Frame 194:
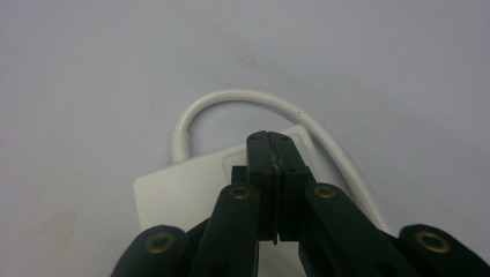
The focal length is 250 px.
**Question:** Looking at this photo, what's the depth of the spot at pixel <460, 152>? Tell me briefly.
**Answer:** I'd estimate 5.2 inches.

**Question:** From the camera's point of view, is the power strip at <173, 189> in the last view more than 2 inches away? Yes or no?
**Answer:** Yes.

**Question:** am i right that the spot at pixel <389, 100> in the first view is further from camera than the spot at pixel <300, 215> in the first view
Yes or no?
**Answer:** Yes.

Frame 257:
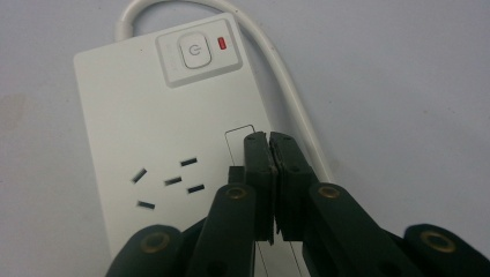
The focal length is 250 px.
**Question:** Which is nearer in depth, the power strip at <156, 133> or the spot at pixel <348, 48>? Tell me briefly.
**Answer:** It's the power strip at <156, 133>.

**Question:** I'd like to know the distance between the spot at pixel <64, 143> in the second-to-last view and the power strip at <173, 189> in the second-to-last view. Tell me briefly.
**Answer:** My estimate is 3.5 inches.

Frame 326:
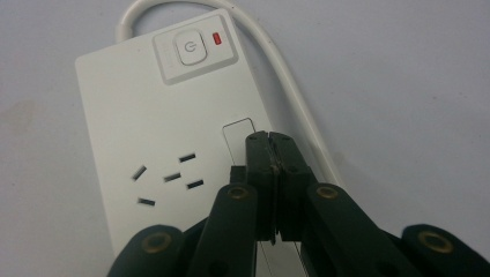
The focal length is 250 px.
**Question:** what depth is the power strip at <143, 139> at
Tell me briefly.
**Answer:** Looks like 4.6 inches.

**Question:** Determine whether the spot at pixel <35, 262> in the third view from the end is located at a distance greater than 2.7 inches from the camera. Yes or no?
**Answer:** Yes.

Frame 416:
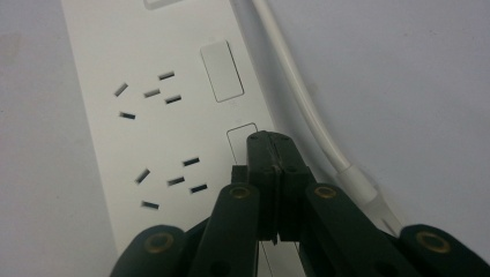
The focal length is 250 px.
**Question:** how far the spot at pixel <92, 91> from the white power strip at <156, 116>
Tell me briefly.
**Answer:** Just about 1.4 inches.

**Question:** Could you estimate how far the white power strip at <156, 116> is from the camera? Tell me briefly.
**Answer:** About 4.7 inches.

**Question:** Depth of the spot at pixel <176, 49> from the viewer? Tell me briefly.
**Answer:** Estimated at 4.8 inches.

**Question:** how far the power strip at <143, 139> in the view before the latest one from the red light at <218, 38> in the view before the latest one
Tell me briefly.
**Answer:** About 2.3 inches apart.

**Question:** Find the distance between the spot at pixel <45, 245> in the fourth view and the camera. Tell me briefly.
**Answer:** Depth: 5.3 inches.

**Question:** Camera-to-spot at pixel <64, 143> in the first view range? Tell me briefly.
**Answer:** Roughly 5.9 inches from the viewpoint.

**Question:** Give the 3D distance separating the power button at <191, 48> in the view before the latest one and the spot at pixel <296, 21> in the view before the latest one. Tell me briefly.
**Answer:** Estimated: 2.8 inches.

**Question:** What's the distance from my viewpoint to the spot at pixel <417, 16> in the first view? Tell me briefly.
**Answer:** Approximately 6.3 inches.

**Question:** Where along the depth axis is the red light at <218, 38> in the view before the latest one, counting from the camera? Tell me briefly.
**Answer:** Looks like 4.8 inches.

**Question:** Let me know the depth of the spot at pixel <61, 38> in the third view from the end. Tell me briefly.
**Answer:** 6.1 inches.

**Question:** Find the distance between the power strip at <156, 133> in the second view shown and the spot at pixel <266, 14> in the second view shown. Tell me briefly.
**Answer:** Close to 4.0 inches.

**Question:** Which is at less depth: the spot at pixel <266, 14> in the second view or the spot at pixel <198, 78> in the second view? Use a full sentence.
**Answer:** The spot at pixel <198, 78> in the second view is the nearer one.

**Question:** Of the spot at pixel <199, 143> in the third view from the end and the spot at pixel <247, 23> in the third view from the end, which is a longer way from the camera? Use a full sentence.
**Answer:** It would be the spot at pixel <247, 23> in the third view from the end.

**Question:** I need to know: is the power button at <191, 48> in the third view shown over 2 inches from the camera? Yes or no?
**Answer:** Yes.

